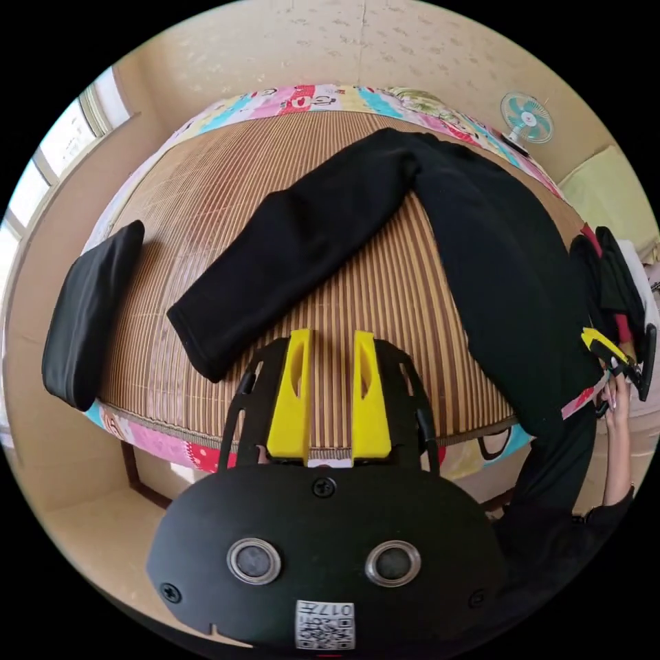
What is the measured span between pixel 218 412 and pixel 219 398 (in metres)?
0.017

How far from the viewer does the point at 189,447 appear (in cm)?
17.9

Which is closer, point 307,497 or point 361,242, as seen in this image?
point 307,497

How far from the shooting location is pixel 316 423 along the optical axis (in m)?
0.180

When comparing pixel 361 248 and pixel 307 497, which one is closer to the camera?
pixel 307 497

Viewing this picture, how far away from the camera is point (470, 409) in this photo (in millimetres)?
183

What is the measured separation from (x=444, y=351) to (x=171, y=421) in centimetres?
34.1

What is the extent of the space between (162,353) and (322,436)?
0.759 feet

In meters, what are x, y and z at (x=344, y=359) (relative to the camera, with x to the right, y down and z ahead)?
(0.011, 0.024, 0.196)

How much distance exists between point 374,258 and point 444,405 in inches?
7.41

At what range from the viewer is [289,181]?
27.2cm

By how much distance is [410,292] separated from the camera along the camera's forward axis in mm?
215

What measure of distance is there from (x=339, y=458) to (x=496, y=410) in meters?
0.201

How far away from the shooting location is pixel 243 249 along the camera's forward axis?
0.202 meters

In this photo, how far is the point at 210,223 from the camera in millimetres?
257

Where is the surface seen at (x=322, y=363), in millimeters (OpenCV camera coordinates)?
(-10, 28, 195)

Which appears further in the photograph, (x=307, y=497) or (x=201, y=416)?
(x=201, y=416)

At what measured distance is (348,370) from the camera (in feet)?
0.634

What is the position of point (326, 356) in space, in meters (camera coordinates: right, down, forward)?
(-0.007, 0.021, 0.196)

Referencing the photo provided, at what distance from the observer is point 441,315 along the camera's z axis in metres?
0.209

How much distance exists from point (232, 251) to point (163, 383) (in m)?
0.189
